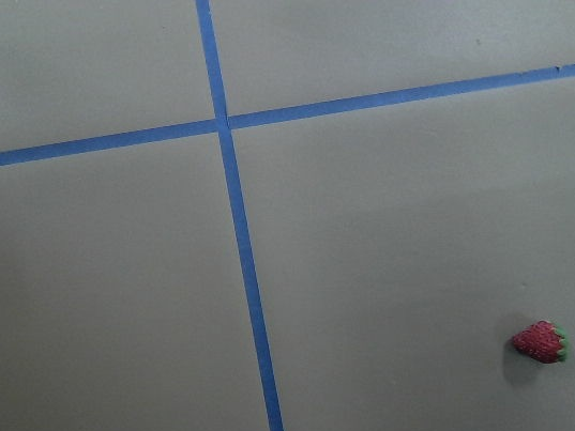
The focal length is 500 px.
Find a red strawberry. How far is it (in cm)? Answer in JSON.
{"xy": [542, 341], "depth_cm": 35.5}
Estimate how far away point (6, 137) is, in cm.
36.2
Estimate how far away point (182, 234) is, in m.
0.368
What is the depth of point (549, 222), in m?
0.385
